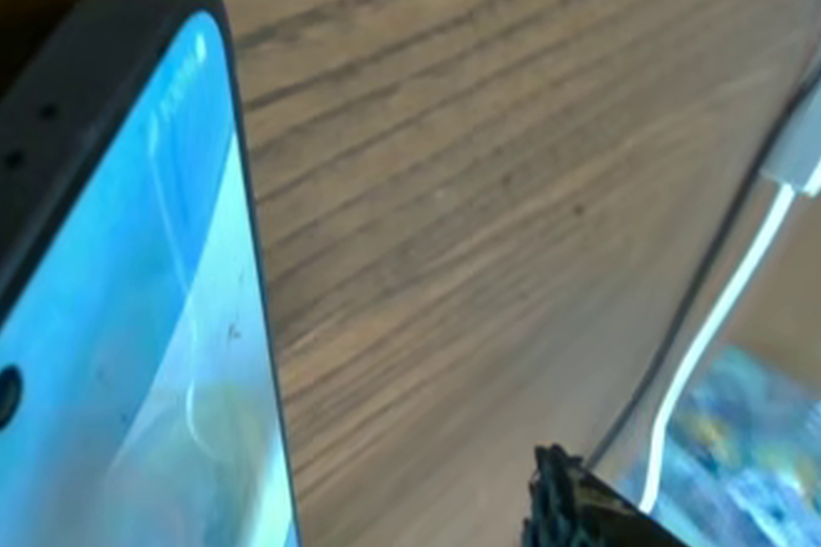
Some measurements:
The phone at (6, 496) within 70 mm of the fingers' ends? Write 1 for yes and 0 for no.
1

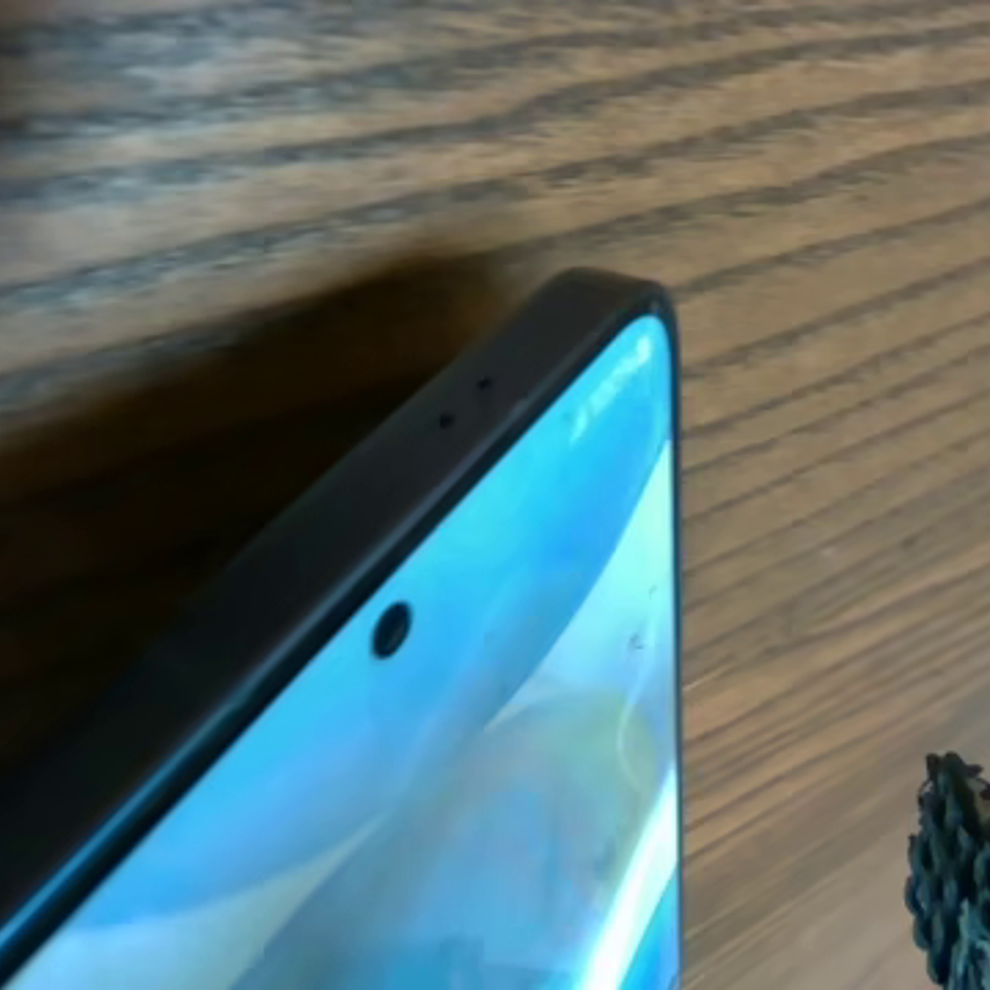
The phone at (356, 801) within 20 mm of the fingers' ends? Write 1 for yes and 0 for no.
0

